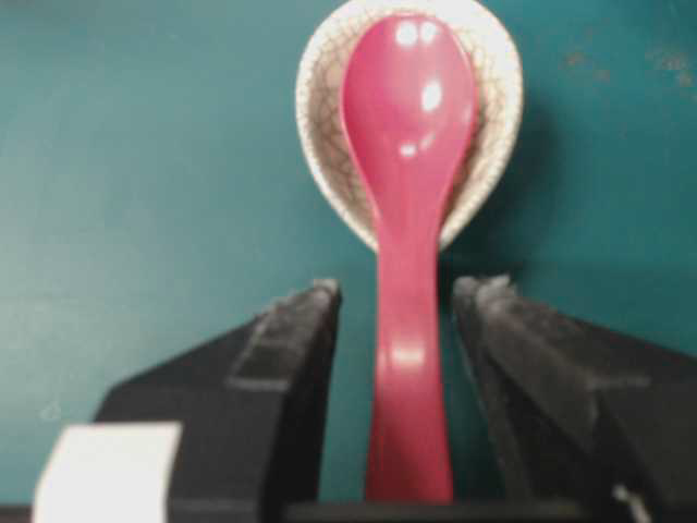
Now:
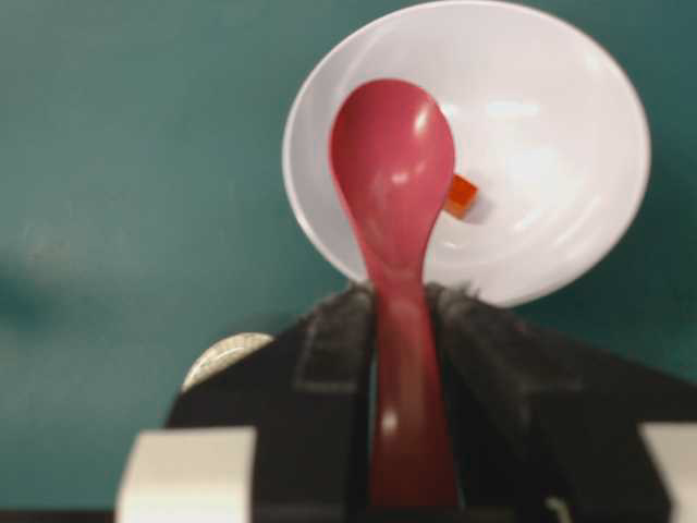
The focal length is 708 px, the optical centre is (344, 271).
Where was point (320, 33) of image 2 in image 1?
out of view
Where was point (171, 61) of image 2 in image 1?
out of view
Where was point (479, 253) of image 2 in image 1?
out of view
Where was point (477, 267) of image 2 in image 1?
out of view
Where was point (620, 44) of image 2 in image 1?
out of view
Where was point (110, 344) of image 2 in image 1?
[186, 41]
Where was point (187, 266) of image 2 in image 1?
out of view
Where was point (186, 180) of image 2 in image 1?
out of view
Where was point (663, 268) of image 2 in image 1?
out of view
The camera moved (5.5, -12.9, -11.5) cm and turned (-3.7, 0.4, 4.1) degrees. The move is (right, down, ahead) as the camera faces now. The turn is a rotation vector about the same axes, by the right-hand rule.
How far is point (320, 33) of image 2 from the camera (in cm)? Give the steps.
In image 1: out of view, so can't triangulate
Depth by eye ≈ 41.5 cm
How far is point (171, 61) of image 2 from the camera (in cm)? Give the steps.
In image 1: out of view, so can't triangulate
Depth by eye ≈ 41.7 cm
